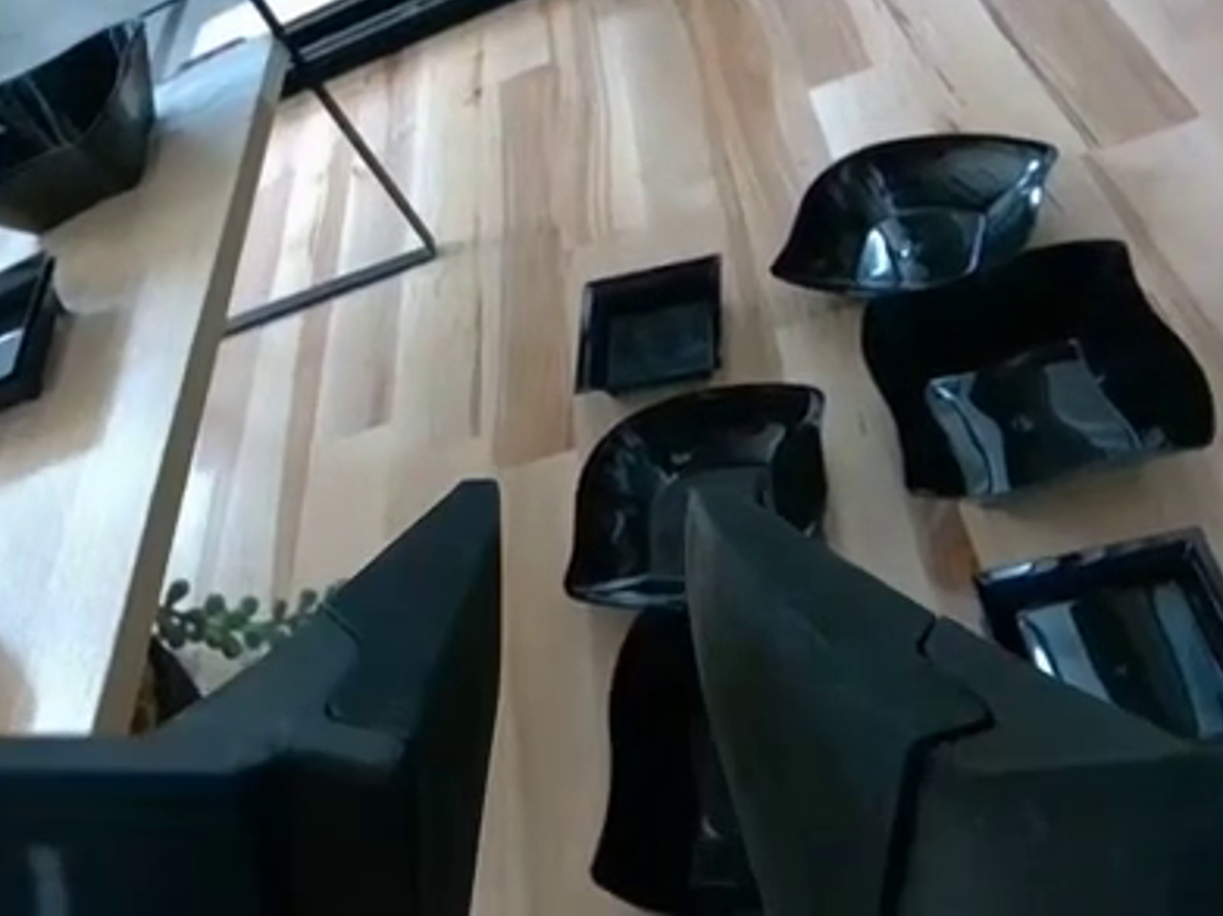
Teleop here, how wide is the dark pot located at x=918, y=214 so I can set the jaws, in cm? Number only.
9.5

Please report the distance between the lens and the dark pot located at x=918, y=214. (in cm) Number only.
40.6

